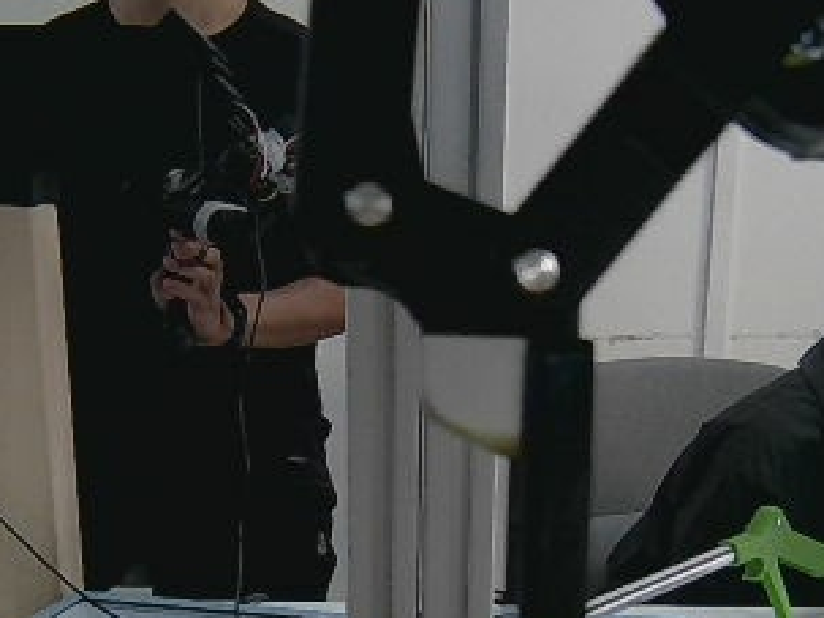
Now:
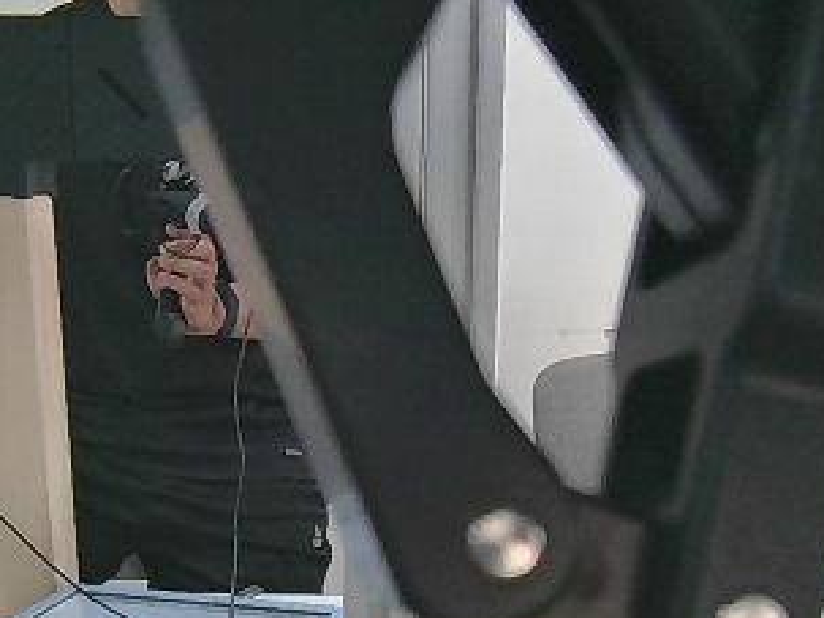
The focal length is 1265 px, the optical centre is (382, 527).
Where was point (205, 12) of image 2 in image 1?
moved
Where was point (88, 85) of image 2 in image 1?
[92, 94]
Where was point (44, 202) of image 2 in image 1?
[49, 211]
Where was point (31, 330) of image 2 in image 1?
[35, 338]
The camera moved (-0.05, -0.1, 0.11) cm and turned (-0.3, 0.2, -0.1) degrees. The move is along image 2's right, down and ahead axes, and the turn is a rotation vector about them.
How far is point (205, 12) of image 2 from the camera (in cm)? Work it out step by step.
Match in image 1: it moved, so can't triangulate
Depth ≈ 10.2 cm
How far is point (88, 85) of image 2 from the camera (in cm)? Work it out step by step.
Match in image 1: (92, 94)
Lens distortion: small
Without the rotation = (92, 94) rotated by (0.3, -0.2, 0.1) degrees = (88, 86)
Parallax in y = 86 − 85 = 1 px, too small to triangulate
Depth ≈ 109.3 cm
